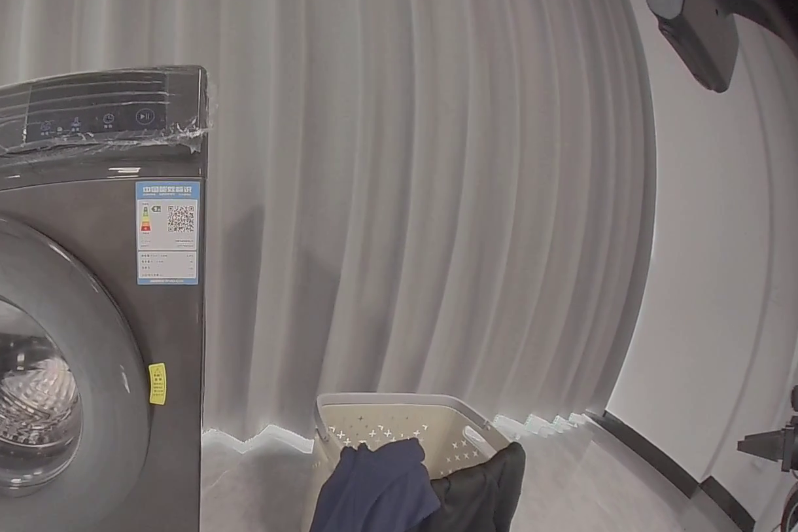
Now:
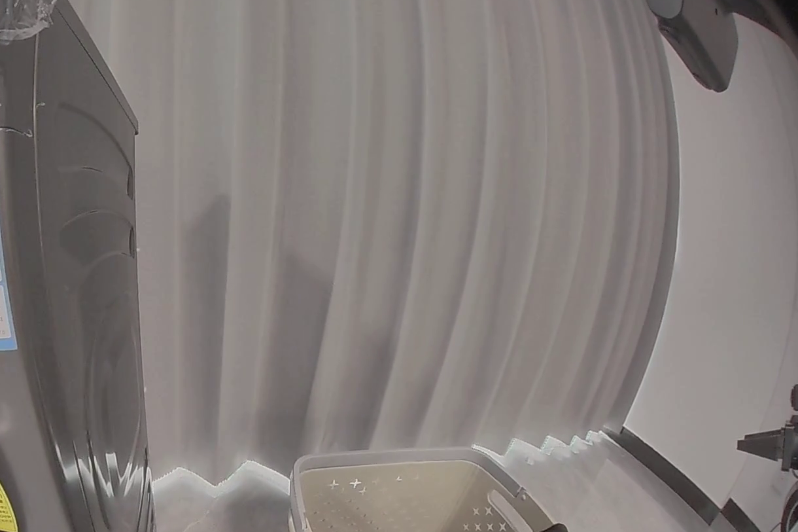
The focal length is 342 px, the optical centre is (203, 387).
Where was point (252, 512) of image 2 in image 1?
[275, 462]
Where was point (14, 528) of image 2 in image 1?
[163, 400]
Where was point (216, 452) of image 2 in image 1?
[246, 413]
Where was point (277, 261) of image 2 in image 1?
[297, 258]
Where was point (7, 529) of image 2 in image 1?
[158, 401]
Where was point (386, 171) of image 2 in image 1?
[382, 188]
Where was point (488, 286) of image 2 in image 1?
[468, 279]
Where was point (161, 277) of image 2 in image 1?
[207, 269]
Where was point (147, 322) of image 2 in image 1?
hidden
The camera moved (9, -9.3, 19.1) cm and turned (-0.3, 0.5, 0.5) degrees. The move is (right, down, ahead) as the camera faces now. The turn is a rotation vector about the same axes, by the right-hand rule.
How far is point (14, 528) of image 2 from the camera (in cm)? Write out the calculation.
In image 1: (163, 400)
Lens distortion: too large to triangulate
Estimated depth ≈ 23.1 cm
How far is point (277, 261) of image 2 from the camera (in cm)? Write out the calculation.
In image 1: (297, 258)
Lens distortion: too large to triangulate
Estimated depth ≈ 73.3 cm
